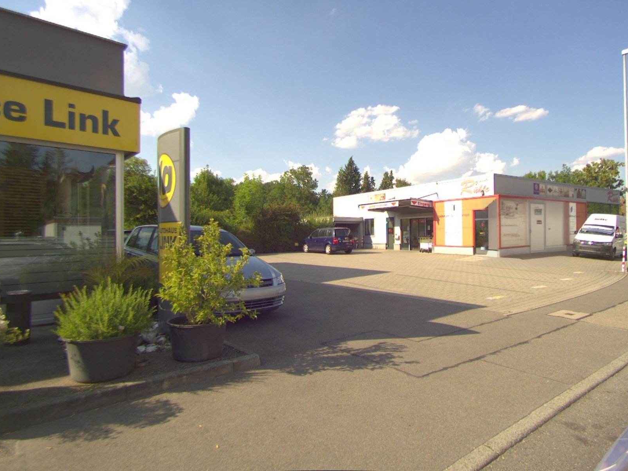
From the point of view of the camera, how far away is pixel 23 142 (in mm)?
5705

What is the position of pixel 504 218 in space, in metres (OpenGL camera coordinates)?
(10.14, 0.85, -20.29)

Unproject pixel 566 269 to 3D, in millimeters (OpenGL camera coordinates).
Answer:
(9266, -1199, -13930)

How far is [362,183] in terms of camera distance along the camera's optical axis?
58623 mm

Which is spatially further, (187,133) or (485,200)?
(485,200)

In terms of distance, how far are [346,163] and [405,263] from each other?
1613 inches

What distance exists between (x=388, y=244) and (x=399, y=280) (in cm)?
1913

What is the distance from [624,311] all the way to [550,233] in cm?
2069

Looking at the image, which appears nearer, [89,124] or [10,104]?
[10,104]

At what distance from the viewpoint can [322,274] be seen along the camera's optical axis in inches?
535

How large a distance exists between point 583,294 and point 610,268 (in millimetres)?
8186

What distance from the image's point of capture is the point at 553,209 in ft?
75.2

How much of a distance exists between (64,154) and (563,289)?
11.4 meters

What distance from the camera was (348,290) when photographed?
9.64m

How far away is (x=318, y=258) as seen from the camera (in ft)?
68.3

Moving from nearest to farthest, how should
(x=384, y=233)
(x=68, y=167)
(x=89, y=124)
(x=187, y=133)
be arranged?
1. (x=187, y=133)
2. (x=89, y=124)
3. (x=68, y=167)
4. (x=384, y=233)

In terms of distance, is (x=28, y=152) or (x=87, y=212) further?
(x=28, y=152)

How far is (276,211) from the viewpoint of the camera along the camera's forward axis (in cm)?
2750

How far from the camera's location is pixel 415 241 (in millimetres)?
29825

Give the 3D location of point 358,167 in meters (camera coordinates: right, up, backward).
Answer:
(6.63, 9.63, -56.59)

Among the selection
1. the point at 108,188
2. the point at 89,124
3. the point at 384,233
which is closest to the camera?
the point at 89,124

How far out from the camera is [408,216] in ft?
92.2

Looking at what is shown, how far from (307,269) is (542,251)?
1533 centimetres
